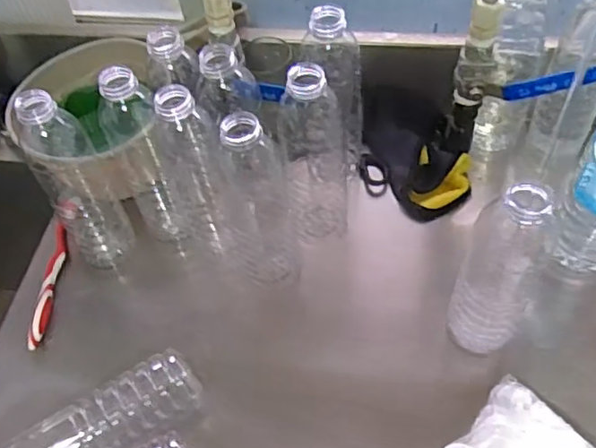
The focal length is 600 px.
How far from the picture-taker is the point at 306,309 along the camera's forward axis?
62.9 centimetres

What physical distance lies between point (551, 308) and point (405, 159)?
22.0cm

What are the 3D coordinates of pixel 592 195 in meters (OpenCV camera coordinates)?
(0.246, -0.023, 0.506)

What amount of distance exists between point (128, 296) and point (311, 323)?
0.206 metres

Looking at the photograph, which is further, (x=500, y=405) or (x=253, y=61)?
(x=253, y=61)

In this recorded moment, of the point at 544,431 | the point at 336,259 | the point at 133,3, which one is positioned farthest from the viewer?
the point at 133,3

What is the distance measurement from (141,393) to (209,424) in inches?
3.23

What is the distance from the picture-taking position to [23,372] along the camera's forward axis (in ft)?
1.938

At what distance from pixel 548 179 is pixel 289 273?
0.327 metres

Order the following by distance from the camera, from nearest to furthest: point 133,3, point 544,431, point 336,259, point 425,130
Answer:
point 544,431 → point 336,259 → point 425,130 → point 133,3

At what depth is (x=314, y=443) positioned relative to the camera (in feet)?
1.950

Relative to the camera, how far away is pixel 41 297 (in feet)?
2.041

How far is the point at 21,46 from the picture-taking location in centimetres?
74.9

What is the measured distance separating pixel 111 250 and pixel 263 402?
23.2 cm

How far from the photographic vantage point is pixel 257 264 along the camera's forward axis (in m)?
0.626

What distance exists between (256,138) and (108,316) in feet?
0.974

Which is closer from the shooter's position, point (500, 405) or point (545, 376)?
point (500, 405)

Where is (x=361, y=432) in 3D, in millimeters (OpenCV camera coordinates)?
(64, 210, 600)

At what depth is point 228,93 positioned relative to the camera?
545 millimetres

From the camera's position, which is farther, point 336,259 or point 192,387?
point 336,259

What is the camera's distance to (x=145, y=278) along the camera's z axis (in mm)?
671

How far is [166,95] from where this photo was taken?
50.8 cm

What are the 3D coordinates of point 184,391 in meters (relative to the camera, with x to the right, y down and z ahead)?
(-0.105, 0.154, 0.549)
